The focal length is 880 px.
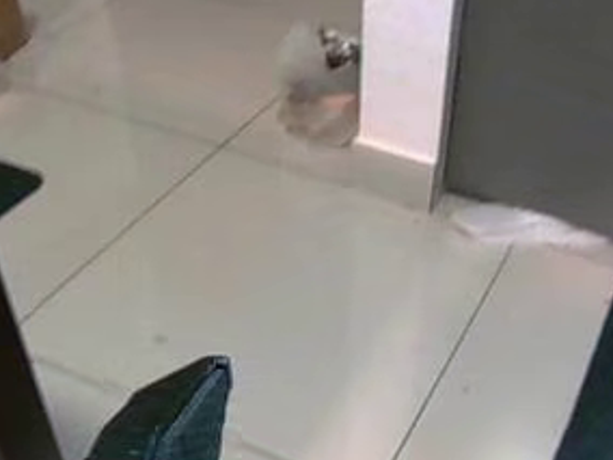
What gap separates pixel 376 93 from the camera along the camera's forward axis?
127.2 cm

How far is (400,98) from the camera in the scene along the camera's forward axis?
125.9 cm

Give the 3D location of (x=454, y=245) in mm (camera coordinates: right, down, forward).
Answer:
(215, 22, 1255)

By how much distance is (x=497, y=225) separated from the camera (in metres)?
1.28

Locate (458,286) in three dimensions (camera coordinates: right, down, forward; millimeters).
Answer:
(210, 77, 1190)

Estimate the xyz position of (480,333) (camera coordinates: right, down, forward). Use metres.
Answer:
(0.227, 0.135, 1.120)

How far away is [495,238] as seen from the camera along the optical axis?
49.64 inches

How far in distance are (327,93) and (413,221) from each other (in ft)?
0.89

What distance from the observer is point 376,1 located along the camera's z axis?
1.20 meters

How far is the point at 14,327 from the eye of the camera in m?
0.50

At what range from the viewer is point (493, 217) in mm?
1294

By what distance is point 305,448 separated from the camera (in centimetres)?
99.3

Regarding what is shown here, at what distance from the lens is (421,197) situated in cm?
131.3

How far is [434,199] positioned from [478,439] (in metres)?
0.43
